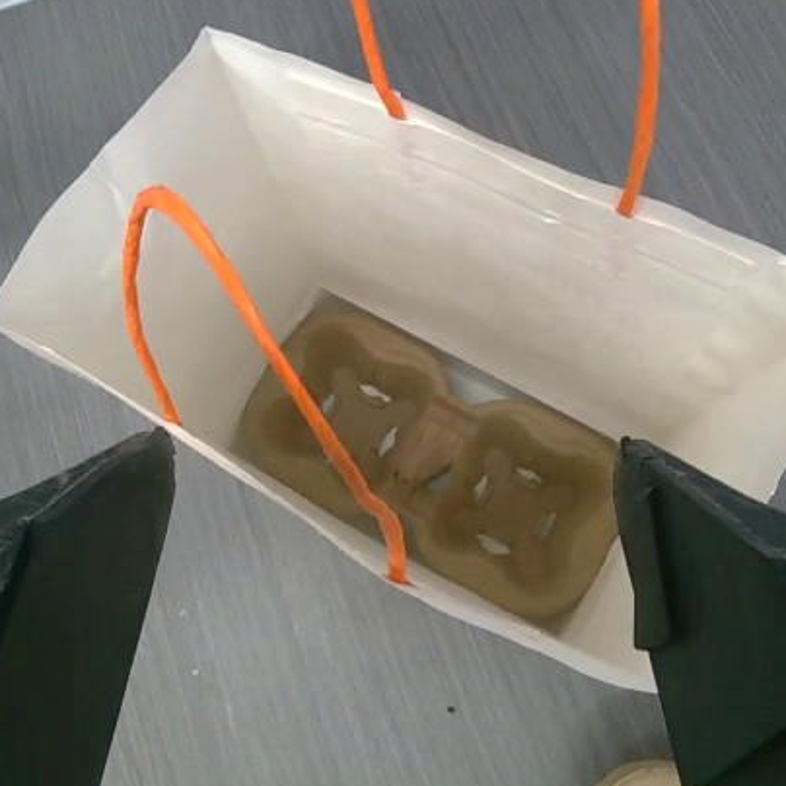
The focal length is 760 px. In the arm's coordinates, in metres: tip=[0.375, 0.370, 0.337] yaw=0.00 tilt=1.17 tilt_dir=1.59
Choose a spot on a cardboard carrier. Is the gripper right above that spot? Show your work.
Cardboard carrier: pixel (430, 462)
Going straight down, the gripper lands at: (420, 547)
Error right in the picture ~ 0.006 m
Error up in the picture ~ 0.047 m
Picture right, in the arm's axes = (cos(yaw), sin(yaw)) = (cos(0.00), sin(0.00)) = (1.000, 0.000)
Picture up, in the arm's axes = (-sin(yaw), cos(yaw)) = (0.000, 1.000)
Move = error right * picture right + error up * picture up = 0.006 * (1.000, 0.000) + 0.047 * (0.000, 1.000) = (0.006, 0.047) m
New position = tip + move = (0.375, 0.370) + (0.006, 0.047) = (0.381, 0.417) m
Length of the move = sqrt(0.006**2 + 0.047**2) = 0.047 m
Lined up (within 0.02 m)? 0.047 >= 0.02, so no
